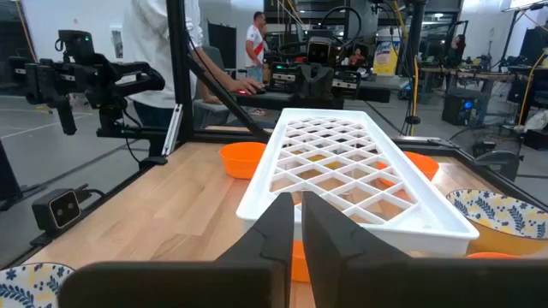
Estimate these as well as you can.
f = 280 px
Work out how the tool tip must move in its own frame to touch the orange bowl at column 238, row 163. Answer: 7.7 centimetres left, then 15.1 centimetres down, then 41.2 centimetres forward.
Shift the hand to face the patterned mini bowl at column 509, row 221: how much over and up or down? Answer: 32.9 centimetres right, then 17.0 centimetres down.
